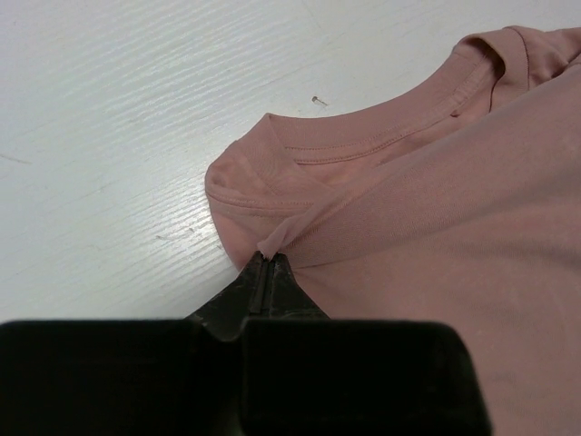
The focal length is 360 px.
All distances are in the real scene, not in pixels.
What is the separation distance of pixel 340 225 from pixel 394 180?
0.115 ft

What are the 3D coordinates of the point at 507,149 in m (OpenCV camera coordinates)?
(0.118, -0.038, 0.186)

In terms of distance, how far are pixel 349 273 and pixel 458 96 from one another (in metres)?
0.132

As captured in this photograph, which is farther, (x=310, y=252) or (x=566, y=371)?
(x=566, y=371)

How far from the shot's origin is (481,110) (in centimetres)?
22.2

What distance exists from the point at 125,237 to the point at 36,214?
0.167 ft

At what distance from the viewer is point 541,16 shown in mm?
238

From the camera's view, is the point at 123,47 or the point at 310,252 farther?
the point at 123,47

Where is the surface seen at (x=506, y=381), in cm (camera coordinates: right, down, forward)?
(13.4, 9.6, 21.3)

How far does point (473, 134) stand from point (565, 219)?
81 millimetres

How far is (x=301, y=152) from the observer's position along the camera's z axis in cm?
20.8

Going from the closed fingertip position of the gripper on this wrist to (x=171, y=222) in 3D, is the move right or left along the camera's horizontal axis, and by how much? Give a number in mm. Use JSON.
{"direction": "left", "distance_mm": 60}

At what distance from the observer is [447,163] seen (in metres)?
0.180

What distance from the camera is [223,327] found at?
73 mm

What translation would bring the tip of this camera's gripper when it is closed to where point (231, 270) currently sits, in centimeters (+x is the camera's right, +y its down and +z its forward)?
(-2.5, 1.2, 5.9)

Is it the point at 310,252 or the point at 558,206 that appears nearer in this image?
the point at 310,252

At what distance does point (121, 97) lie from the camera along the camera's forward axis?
20.7cm

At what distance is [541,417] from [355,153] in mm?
196

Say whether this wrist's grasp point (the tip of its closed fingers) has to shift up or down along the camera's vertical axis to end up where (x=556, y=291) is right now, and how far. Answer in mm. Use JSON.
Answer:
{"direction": "down", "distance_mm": 25}

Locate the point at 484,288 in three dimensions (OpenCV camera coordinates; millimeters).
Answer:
(117, 39, 206)

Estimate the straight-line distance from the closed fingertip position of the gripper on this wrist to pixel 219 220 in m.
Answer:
0.065

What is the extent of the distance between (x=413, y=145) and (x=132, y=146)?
0.165 metres

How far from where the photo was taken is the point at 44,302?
19.7 centimetres

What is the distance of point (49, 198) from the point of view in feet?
0.657

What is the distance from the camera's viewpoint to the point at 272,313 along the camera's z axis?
3.29 inches
